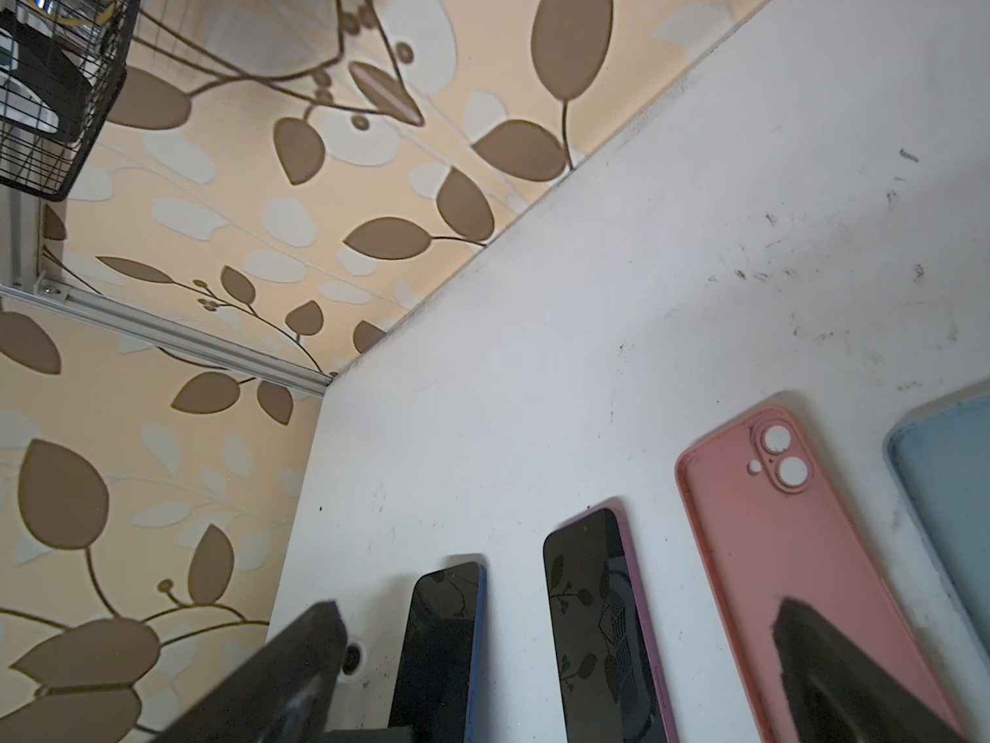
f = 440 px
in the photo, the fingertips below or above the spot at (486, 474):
below
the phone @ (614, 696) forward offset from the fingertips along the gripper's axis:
85 mm
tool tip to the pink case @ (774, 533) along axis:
103 mm
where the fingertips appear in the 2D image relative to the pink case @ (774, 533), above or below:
below
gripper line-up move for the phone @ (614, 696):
right 34 mm, then down 172 mm
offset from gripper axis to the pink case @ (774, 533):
right 110 mm, then down 74 mm
